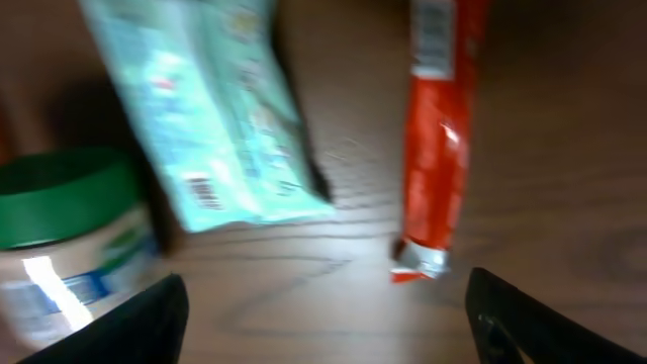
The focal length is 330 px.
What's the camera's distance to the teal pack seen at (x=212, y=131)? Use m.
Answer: Around 0.145 m
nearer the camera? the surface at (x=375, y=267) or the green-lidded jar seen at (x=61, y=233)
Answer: The green-lidded jar seen at (x=61, y=233)
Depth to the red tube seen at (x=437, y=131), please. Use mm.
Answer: Around 149 mm
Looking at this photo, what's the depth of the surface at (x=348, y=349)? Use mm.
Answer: Around 227 mm
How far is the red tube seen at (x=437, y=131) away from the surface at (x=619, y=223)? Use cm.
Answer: Around 11.5 cm
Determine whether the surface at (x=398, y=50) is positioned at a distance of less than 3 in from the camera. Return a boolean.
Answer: False
